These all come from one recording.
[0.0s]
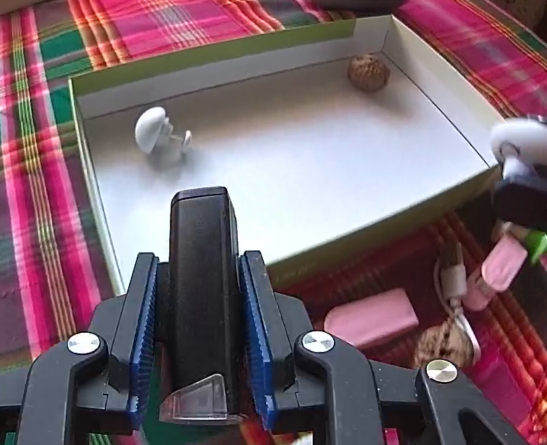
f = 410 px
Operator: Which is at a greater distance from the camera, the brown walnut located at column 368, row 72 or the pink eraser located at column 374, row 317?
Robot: brown walnut
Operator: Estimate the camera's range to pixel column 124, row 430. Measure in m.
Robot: 0.070
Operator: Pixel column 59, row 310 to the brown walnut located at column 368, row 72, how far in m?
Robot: 0.234
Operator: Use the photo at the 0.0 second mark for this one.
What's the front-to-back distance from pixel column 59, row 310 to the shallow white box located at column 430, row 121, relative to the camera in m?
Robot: 0.098
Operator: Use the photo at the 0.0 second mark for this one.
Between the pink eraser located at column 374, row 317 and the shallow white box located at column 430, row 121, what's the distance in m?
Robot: 0.163
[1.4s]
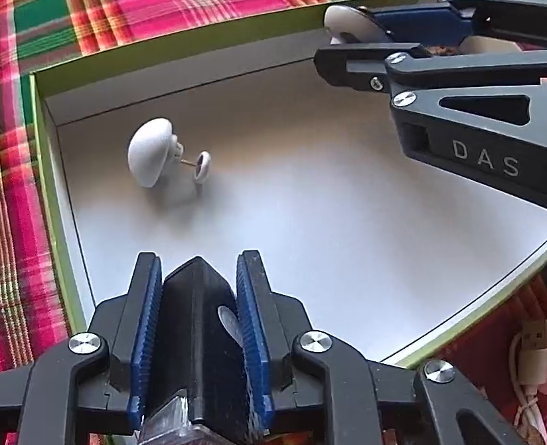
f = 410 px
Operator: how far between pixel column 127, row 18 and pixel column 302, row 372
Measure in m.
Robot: 0.210
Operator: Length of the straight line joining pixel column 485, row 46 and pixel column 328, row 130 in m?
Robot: 0.123
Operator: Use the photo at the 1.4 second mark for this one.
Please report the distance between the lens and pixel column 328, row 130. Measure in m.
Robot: 0.183
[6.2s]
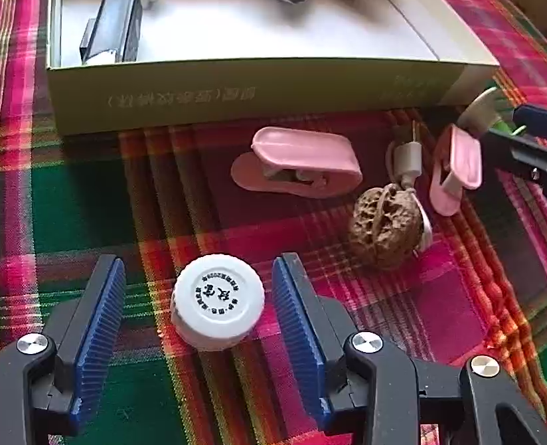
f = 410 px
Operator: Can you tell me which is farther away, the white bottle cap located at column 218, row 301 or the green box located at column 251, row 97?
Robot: green box
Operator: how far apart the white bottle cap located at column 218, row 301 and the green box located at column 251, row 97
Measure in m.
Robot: 0.087
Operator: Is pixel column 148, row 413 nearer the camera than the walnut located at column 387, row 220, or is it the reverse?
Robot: pixel column 148, row 413
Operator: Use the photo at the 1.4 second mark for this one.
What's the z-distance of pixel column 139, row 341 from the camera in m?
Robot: 0.083
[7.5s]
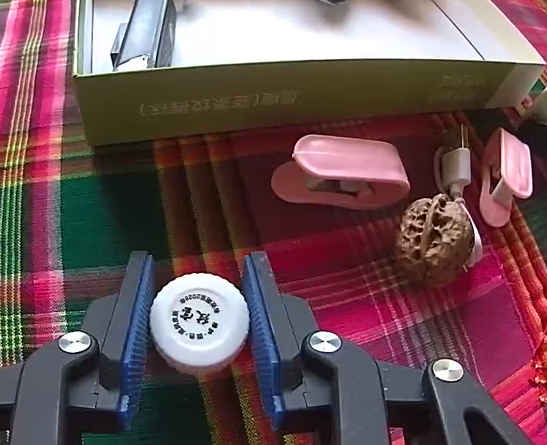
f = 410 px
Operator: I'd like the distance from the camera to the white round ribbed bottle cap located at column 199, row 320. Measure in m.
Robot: 0.106
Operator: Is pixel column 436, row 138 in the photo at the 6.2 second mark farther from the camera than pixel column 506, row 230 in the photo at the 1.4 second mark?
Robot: yep
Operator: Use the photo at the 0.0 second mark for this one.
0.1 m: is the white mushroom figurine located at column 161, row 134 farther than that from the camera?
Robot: yep
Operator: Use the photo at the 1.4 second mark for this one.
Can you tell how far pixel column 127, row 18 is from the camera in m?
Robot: 0.203
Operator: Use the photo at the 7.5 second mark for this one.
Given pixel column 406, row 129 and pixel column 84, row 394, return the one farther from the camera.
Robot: pixel column 406, row 129
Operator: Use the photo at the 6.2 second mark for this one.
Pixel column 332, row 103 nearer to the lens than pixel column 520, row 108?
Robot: yep
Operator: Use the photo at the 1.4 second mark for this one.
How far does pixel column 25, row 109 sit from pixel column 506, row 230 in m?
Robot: 0.238
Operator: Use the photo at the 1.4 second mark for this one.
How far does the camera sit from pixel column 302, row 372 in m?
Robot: 0.082
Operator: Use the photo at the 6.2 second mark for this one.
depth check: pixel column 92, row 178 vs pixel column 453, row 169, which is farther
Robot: pixel column 453, row 169
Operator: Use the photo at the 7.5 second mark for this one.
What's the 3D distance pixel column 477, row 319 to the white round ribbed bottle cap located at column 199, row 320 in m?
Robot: 0.107
